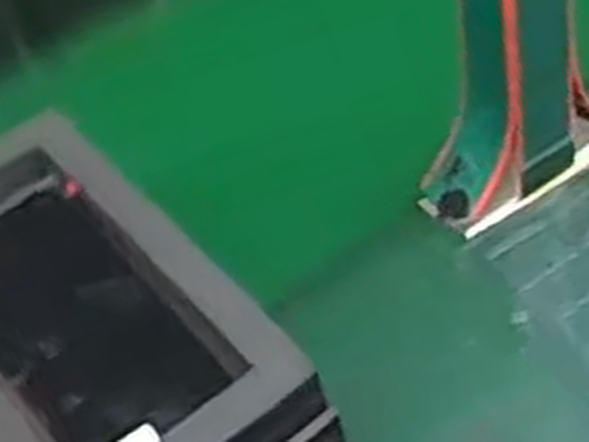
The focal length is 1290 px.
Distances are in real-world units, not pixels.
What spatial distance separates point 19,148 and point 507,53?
0.819ft

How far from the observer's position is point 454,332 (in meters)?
0.687

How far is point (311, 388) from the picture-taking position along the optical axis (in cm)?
56.2

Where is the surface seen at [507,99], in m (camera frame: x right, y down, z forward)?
(0.116, -0.066, 0.698)

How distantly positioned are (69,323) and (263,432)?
10.3 centimetres

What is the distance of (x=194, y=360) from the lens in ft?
1.876

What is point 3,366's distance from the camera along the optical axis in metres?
0.596

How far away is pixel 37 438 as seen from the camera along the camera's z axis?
0.565m

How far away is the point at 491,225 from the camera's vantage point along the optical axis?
0.760 metres

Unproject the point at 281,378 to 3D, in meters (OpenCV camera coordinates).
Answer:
(-0.005, 0.067, 0.557)

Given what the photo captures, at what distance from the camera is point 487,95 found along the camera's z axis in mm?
711

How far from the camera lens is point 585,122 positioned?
76.7 cm

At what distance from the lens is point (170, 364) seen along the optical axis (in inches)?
22.61

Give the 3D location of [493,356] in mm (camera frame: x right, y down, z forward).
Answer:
(105, 72, 679)

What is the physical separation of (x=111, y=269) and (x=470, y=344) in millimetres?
194

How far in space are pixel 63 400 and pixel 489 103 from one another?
0.932ft
